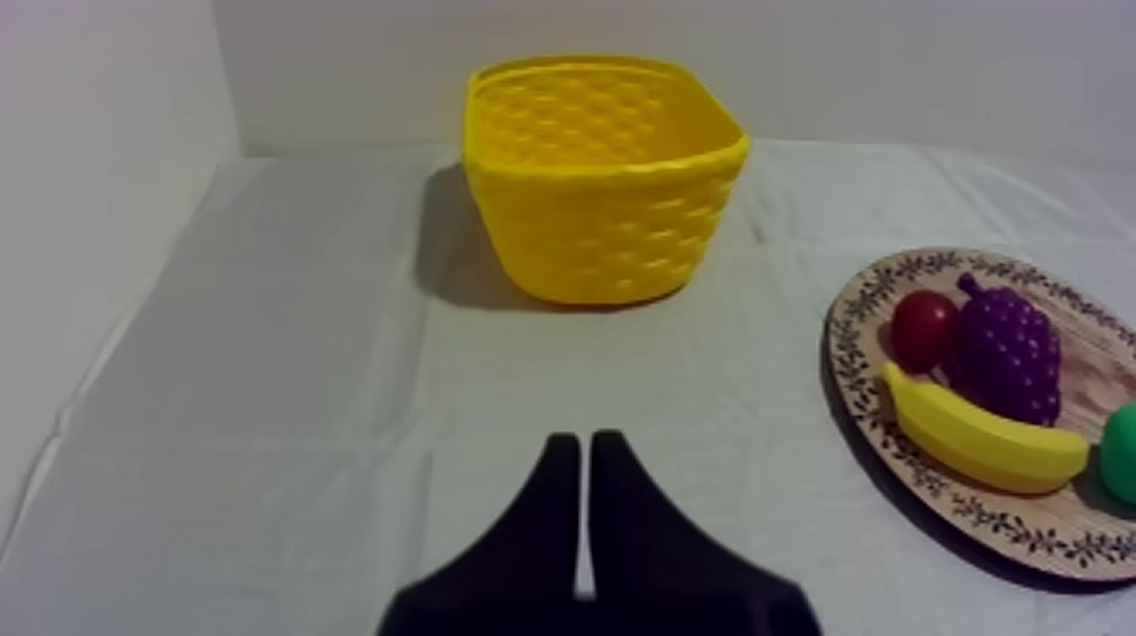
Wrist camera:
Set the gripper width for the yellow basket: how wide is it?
roughly 0.168 m
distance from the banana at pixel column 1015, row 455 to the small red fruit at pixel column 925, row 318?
roughly 0.119 m
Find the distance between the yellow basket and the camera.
roughly 0.593 m
